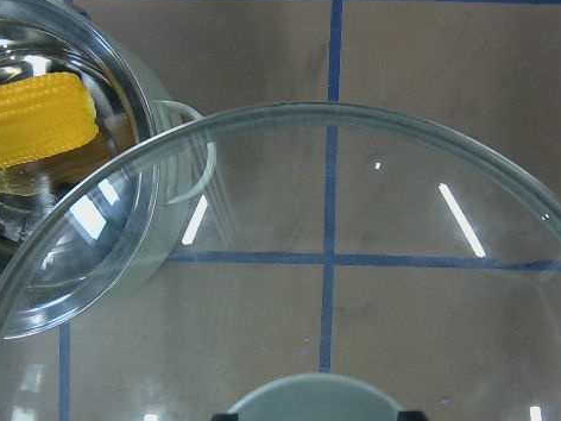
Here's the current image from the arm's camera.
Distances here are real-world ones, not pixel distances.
From point (115, 350) to point (32, 117) it is 235 millimeters.
The estimated depth of point (60, 415) from the camera is 505 millimeters.
The range from the camera to point (115, 350) is 504 millimeters.
Out of point (98, 23) and point (57, 23), the one further from the camera is point (98, 23).
Looking at point (57, 1) and point (149, 293), the camera sits closer to point (57, 1).
Along the camera's viewing axis, point (32, 117) is 367 millimeters out.
Between point (57, 1) and point (57, 23), the distance is 13 millimeters.
